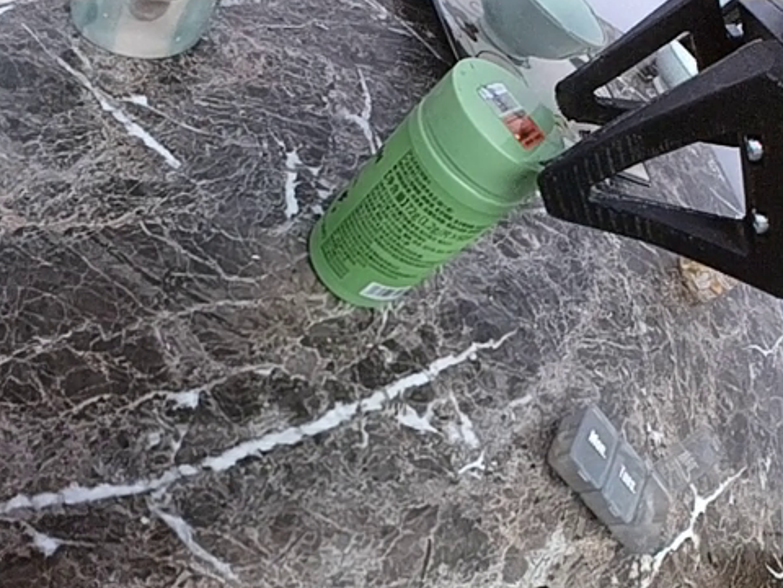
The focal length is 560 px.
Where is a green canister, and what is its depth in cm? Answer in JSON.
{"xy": [465, 157], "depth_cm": 16.3}
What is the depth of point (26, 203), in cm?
18.3
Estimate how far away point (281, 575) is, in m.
0.182
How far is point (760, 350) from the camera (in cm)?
49.0
